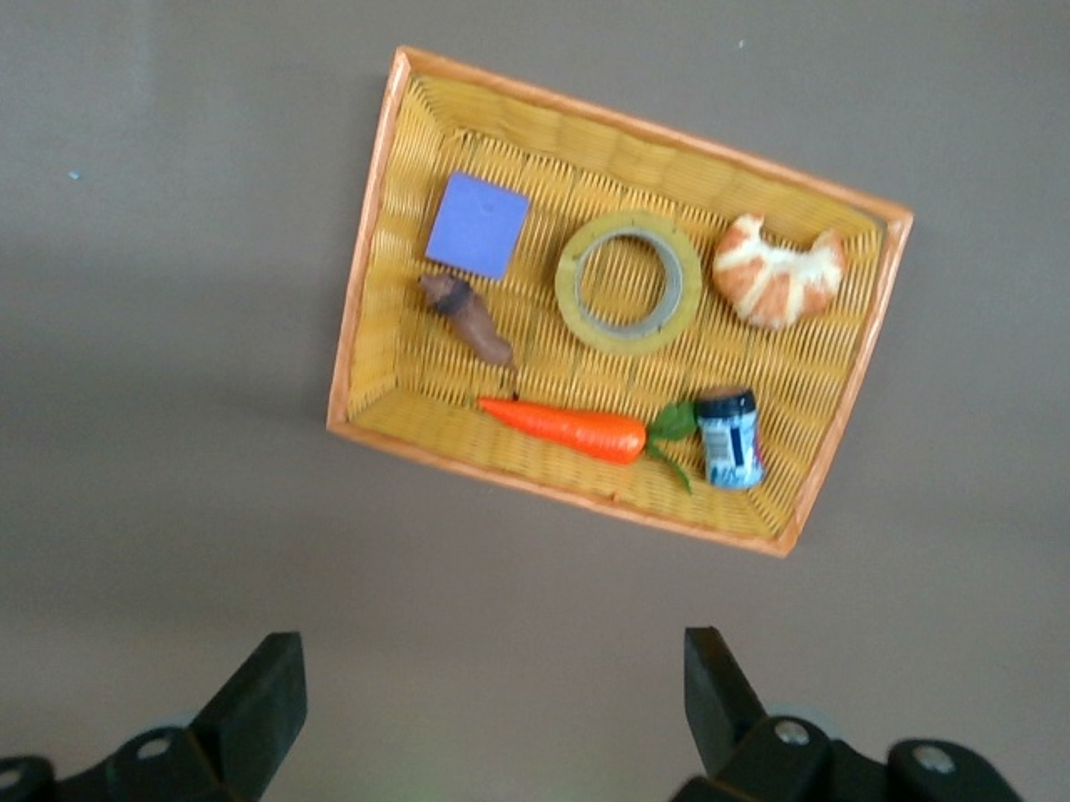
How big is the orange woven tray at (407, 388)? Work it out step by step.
Real span ≈ 39.5 cm
Edge pixels: (358, 236), (857, 393)
Span in pixels = √((857 − 358)² + (393 − 236)²) = 523 px
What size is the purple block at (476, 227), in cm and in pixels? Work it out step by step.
Real span ≈ 6.4 cm
Edge pixels: (463, 270), (491, 184)
Span in pixels = √((491 − 463)² + (270 − 184)²) = 90 px
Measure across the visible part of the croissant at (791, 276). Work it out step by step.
Real span ≈ 9.4 cm
Edge pixels: (715, 263), (838, 285)
Span in pixels = √((838 − 715)² + (285 − 263)²) = 125 px
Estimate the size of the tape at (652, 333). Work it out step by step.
Real span ≈ 11.1 cm
Edge pixels: (555, 283), (701, 283)
Span in pixels = 701 − 555 = 146 px
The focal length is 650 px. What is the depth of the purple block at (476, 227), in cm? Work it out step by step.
Depth = focal length × real span ÷ span in pixels = 650 × 6.4 ÷ 90 = 46.2 cm
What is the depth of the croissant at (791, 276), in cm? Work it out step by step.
Depth = focal length × real span ÷ span in pixels = 650 × 9.4 ÷ 125 = 48.9 cm
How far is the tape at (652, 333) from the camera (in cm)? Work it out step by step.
Depth = focal length × real span ÷ span in pixels = 650 × 11.1 ÷ 146 = 49.4 cm
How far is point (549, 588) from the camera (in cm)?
60.1
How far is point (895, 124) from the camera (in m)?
0.519
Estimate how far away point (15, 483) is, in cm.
57.1
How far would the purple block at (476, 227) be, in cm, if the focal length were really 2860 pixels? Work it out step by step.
Depth = focal length × real span ÷ span in pixels = 2860 × 6.4 ÷ 90 = 203.4 cm
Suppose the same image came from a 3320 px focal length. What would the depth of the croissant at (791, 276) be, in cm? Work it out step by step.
Depth = focal length × real span ÷ span in pixels = 3320 × 9.4 ÷ 125 = 249.7 cm
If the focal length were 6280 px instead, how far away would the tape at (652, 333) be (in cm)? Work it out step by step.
Depth = focal length × real span ÷ span in pixels = 6280 × 11.1 ÷ 146 = 477.5 cm
